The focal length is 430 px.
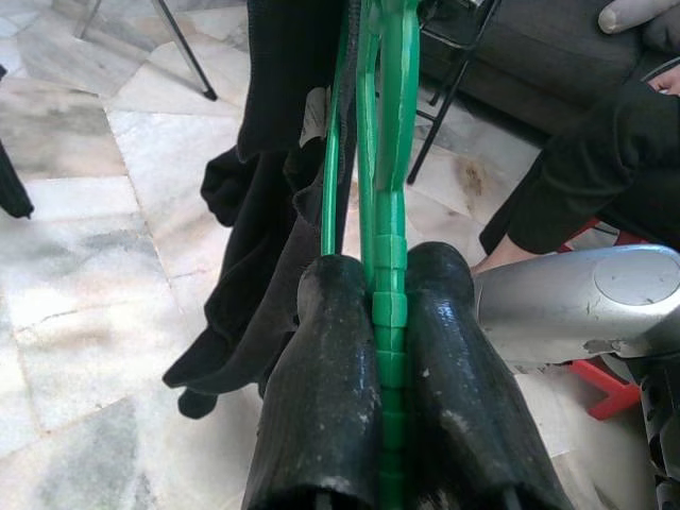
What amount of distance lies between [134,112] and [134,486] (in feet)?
2.847

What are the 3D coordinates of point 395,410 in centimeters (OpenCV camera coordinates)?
(0.9, 2.4, 6.6)

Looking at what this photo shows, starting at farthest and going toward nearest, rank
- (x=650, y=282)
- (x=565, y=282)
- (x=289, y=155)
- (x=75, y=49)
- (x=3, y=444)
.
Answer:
1. (x=75, y=49)
2. (x=3, y=444)
3. (x=565, y=282)
4. (x=650, y=282)
5. (x=289, y=155)

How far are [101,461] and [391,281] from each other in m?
0.793

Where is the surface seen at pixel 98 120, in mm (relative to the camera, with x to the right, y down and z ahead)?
(-597, -335, 1032)

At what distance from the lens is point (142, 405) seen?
741 millimetres

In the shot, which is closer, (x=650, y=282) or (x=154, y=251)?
(x=650, y=282)

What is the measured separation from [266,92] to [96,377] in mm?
748

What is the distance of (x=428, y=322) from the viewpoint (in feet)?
0.223

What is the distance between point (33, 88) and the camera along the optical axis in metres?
1.020

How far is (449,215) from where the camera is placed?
4.053 ft

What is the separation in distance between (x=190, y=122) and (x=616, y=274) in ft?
3.549

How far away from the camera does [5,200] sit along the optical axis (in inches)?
32.04

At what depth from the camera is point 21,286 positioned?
2.612 feet

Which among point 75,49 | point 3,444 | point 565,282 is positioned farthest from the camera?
point 75,49

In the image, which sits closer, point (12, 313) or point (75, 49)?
point (12, 313)

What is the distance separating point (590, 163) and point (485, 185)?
707 mm

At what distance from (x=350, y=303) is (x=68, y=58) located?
136.3cm

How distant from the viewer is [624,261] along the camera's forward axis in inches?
11.63

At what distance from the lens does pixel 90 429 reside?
2.296 feet

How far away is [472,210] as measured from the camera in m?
1.282

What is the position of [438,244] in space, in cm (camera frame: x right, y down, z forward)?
(2.1, -0.3, 9.0)

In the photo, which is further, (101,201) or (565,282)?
(101,201)
